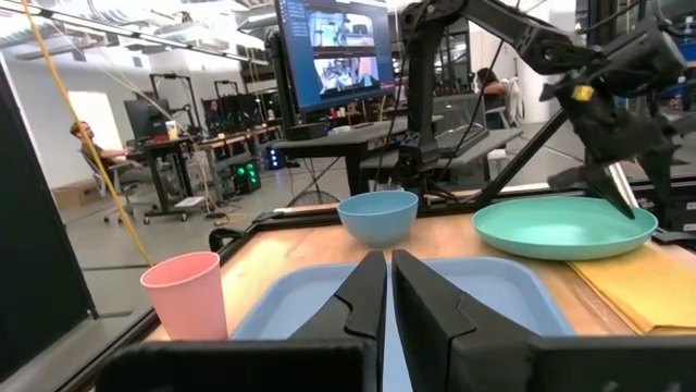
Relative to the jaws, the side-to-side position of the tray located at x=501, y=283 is 19 cm right.
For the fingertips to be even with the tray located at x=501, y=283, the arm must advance 31 cm.
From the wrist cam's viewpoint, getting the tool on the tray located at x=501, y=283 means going down.
